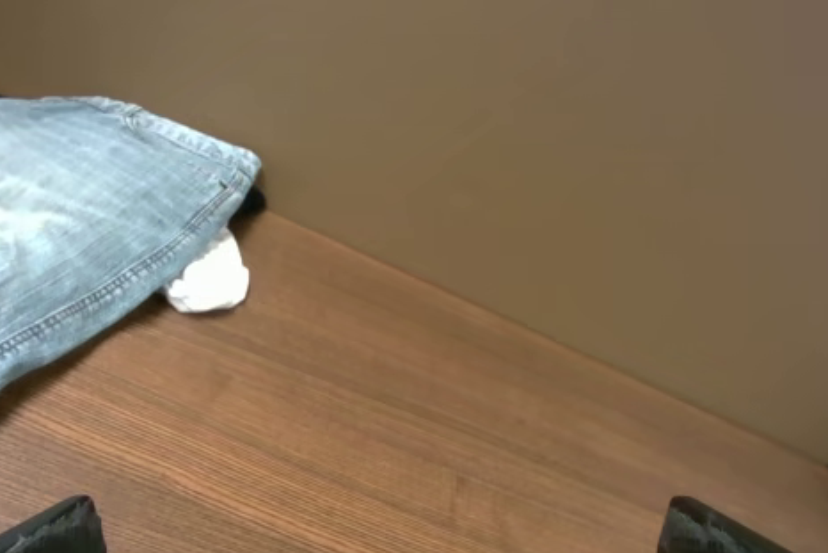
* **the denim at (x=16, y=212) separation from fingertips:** 14 inches
